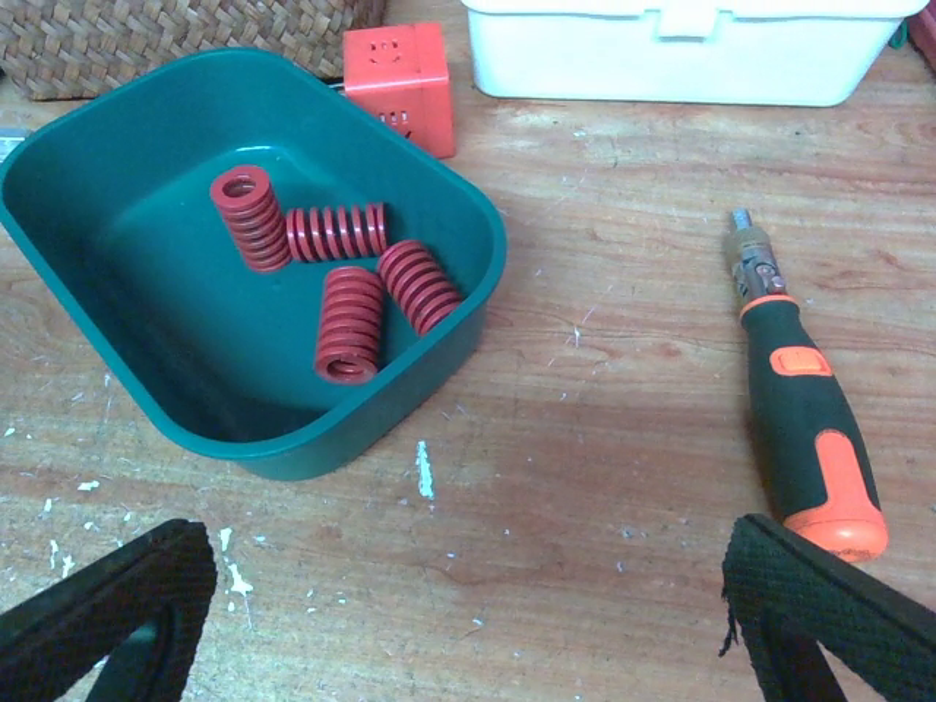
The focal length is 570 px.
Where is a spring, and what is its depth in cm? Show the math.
Position in the image: (417, 284)
Edge pixels: (393, 300), (440, 267)
Apparent span = √((440 - 393)² + (300 - 267)²) = 57 px
True span ≈ 2.8 cm
Depth = focal length · true span / apparent span = 570 · 2.8 / 57 = 28.0 cm
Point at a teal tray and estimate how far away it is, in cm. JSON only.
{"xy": [206, 340], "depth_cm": 29.5}
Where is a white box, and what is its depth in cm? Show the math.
Position in the image: (736, 51)
Edge pixels: (473, 53), (879, 53)
Apparent span = 879 - 473 = 406 px
True span ≈ 24.7 cm
Depth = focal length · true span / apparent span = 570 · 24.7 / 406 = 34.7 cm
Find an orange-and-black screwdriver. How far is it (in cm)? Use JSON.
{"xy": [827, 500], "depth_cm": 20.9}
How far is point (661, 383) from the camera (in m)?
0.275
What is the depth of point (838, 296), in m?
0.299
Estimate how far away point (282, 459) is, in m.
0.209
